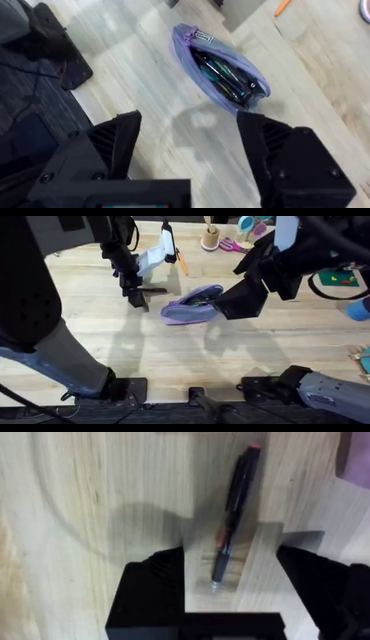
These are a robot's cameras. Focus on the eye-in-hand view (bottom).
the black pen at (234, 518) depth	18.7 centimetres
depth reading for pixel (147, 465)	17.1 centimetres
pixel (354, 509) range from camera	18.7 centimetres
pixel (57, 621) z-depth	25.6 centimetres
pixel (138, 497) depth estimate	18.3 centimetres
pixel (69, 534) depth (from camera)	20.1 centimetres
